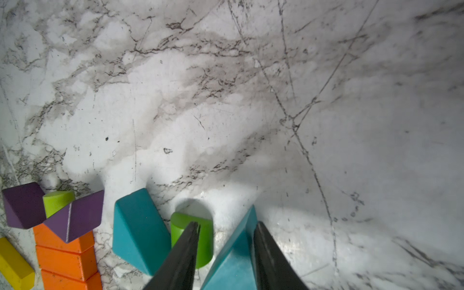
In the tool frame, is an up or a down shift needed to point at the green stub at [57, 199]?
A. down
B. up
A. down

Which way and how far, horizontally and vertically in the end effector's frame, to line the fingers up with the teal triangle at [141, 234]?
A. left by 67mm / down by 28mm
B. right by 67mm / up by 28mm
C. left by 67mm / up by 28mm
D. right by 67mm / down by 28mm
A. left by 67mm / down by 28mm

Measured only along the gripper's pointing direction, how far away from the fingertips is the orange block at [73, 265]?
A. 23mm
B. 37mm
B. 37mm

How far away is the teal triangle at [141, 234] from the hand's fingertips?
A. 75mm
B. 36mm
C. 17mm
A. 75mm

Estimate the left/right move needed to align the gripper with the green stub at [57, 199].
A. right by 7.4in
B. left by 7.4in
B. left by 7.4in

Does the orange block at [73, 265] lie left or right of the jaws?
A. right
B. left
B. left

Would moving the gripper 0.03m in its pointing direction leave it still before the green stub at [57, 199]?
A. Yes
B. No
A. Yes

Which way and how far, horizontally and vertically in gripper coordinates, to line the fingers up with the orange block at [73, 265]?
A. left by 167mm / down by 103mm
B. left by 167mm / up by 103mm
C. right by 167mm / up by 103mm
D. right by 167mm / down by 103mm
A. left by 167mm / down by 103mm

